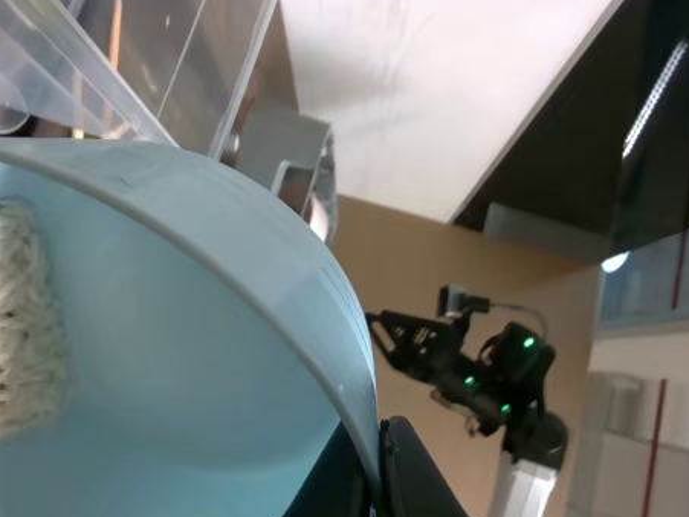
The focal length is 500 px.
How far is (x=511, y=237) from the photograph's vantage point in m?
1.369

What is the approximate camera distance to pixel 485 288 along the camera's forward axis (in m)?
1.260

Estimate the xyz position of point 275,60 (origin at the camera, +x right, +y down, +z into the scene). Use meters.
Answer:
(-0.092, -0.267, 0.677)

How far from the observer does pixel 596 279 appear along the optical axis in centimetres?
132.4

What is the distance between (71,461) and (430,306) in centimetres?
113.2

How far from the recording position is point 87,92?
0.560 feet

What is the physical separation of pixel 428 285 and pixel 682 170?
137.8cm

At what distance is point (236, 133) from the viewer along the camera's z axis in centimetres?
60.3

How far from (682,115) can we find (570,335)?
3.512 ft

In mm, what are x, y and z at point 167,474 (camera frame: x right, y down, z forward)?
(-52, 64, 147)

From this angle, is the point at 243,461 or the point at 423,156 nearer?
the point at 243,461

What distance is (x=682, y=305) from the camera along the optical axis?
2271 millimetres

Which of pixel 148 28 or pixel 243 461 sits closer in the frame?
pixel 243 461

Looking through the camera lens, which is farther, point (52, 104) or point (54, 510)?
point (52, 104)

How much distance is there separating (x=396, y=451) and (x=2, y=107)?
25.9 centimetres

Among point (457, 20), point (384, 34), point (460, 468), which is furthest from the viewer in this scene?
point (460, 468)

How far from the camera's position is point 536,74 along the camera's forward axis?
2.062 feet

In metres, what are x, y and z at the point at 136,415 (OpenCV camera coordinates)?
(-0.062, 0.047, 0.151)

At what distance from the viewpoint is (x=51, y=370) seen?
5.49 inches

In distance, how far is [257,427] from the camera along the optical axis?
14.8 cm

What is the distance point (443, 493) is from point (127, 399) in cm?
11.7

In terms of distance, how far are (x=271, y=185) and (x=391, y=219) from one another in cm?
69.2

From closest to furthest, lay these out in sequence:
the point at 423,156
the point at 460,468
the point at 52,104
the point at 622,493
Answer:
the point at 52,104 < the point at 423,156 < the point at 460,468 < the point at 622,493
